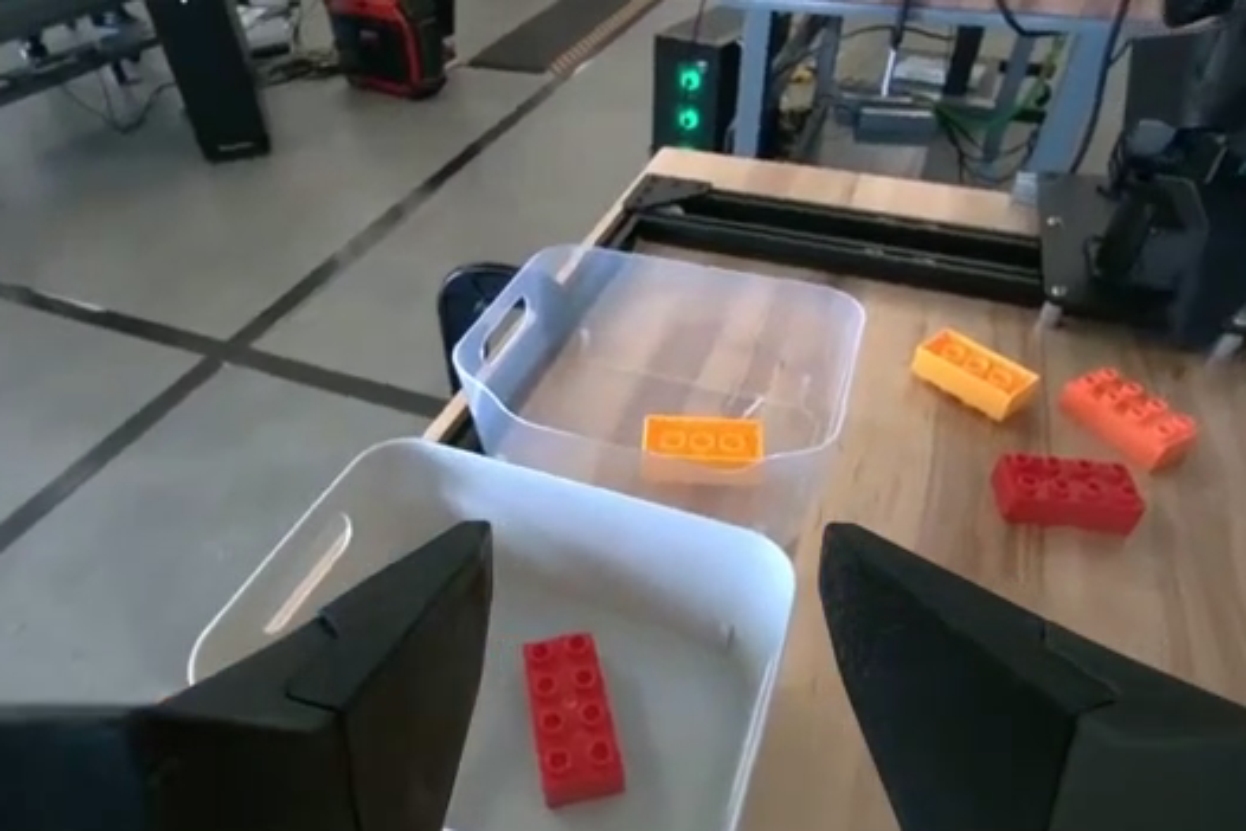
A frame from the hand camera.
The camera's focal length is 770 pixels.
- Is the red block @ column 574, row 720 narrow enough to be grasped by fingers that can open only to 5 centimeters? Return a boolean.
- True
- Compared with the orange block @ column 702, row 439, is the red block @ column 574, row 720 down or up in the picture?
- Down.
